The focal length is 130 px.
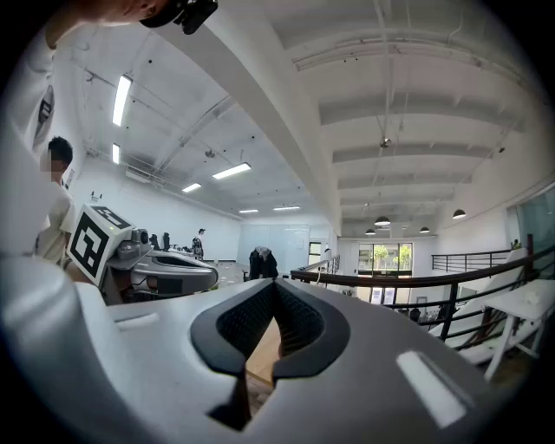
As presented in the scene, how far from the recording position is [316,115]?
1.817 m

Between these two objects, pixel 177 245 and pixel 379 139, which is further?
pixel 177 245

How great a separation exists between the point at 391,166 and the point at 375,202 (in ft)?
6.762

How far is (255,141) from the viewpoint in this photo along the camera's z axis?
2.836 m

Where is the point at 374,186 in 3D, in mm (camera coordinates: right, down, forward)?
(3169, -1091, 3751)

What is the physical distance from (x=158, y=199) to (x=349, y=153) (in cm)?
679.0

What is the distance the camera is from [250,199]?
6660 millimetres

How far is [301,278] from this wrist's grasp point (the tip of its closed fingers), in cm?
117.6

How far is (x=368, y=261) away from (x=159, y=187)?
9.791 metres

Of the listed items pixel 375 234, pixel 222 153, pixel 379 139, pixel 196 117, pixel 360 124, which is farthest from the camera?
pixel 375 234

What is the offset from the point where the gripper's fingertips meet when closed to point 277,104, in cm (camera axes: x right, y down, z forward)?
(-0.8, -87.6, 66.2)

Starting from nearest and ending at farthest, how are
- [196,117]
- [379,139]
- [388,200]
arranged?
1. [196,117]
2. [379,139]
3. [388,200]

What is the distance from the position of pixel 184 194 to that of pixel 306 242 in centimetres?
560.3

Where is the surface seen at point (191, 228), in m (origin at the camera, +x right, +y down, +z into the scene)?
(-3.950, 0.442, 5.245)

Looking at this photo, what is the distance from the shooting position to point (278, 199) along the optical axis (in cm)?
606.5

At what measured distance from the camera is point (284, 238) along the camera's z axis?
19.444 feet

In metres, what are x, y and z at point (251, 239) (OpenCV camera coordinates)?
(-1.401, 1.053, 6.407)

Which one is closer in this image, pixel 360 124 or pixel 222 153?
pixel 360 124

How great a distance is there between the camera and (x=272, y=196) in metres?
6.010

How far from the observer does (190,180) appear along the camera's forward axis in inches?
189.24

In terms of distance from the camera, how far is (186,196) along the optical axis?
4.850m

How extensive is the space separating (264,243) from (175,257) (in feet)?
20.044

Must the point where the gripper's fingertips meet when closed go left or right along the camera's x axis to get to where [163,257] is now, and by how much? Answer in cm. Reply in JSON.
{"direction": "left", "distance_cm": 16.1}

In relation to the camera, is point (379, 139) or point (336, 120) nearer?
point (336, 120)

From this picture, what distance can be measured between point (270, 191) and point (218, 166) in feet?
7.851

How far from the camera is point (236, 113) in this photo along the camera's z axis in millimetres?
2032

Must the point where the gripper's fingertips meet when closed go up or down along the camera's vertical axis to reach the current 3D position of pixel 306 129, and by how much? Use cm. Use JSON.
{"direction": "up", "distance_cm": 113.2}
